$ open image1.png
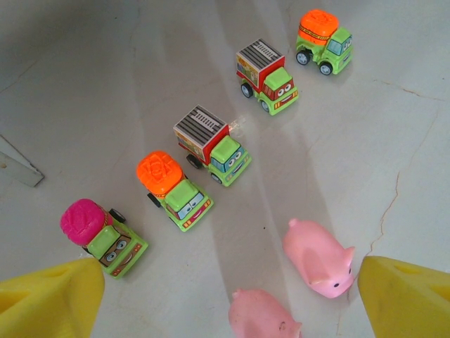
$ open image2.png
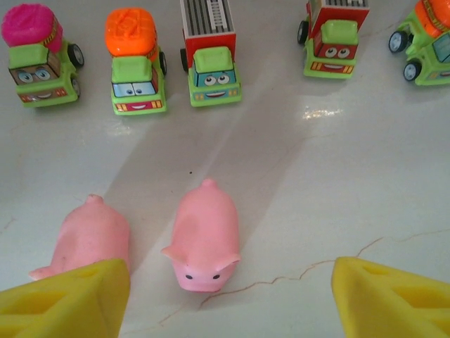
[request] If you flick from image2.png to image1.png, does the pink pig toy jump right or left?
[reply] right
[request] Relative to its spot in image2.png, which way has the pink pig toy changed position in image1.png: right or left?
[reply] right
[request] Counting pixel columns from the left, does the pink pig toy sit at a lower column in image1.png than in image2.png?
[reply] no
